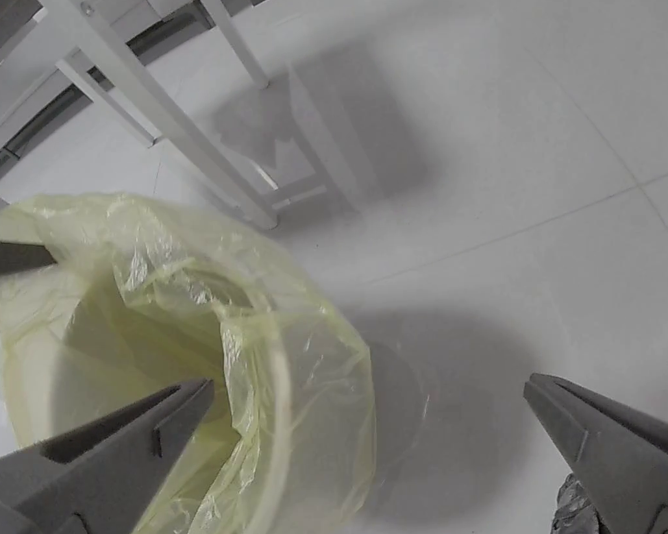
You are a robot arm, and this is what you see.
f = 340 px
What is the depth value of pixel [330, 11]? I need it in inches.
28.5 inches
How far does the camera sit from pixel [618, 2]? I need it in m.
0.425 metres
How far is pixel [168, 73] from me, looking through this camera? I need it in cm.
91.2 centimetres
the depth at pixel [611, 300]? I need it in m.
0.306 metres
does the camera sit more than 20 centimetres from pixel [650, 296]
Yes
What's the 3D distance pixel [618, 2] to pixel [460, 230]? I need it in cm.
66.6 centimetres
